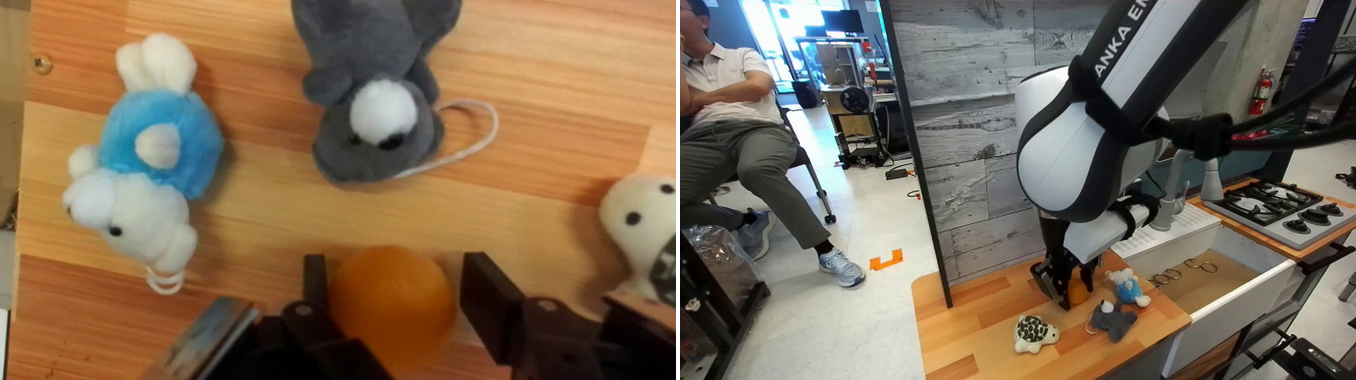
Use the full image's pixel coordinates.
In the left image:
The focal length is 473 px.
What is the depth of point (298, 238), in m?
0.19
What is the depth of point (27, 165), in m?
0.19
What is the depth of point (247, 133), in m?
0.18
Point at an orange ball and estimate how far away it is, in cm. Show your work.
Location: (393, 300)
Edges: (343, 259), (446, 342)
Size in the image = √((446 − 343)² + (342 − 259)²) = 132 px
Actual size ≈ 4.3 cm
Distance from the camera = focal length × actual size ÷ size in the image = 473 × 4.3 ÷ 132 = 15.4 cm
